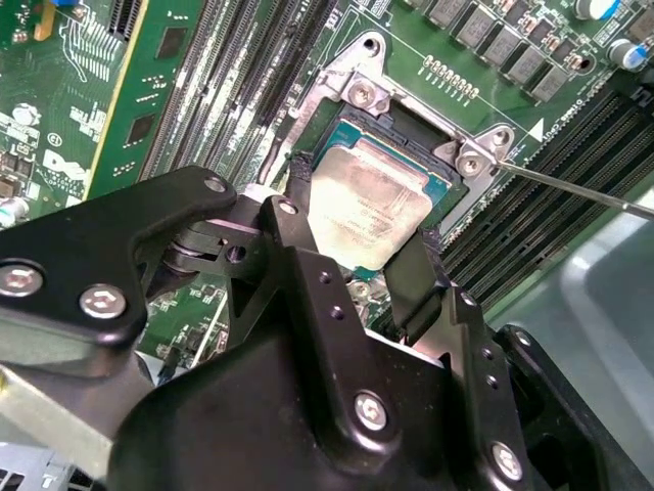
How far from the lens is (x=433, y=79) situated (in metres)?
0.132

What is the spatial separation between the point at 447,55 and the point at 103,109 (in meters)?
0.119

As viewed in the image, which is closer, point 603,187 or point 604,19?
point 604,19

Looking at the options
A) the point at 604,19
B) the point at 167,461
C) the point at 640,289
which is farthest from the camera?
the point at 640,289

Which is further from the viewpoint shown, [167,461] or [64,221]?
[64,221]

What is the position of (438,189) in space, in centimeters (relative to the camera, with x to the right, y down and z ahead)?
(4.1, -1.9, 14.7)

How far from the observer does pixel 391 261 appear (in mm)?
159

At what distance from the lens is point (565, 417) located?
0.092 m

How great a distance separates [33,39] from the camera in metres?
0.130

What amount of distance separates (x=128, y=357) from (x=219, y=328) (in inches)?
5.80

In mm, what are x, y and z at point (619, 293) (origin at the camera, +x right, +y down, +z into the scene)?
(110, 18, 150)

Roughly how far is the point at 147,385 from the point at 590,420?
9.4cm

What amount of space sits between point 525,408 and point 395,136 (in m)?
0.092

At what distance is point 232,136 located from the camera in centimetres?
14.4

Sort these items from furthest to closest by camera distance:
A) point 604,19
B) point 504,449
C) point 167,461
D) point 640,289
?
point 640,289 → point 604,19 → point 504,449 → point 167,461

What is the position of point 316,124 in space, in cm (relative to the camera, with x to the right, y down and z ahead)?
(-0.3, -4.2, 14.2)

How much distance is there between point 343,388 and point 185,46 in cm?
11.2

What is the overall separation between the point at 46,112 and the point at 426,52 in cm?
13.4

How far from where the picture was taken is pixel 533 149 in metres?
0.145

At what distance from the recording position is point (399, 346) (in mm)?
93

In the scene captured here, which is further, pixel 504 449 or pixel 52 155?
pixel 52 155

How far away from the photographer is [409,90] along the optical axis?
13.5cm

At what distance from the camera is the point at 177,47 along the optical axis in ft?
0.388
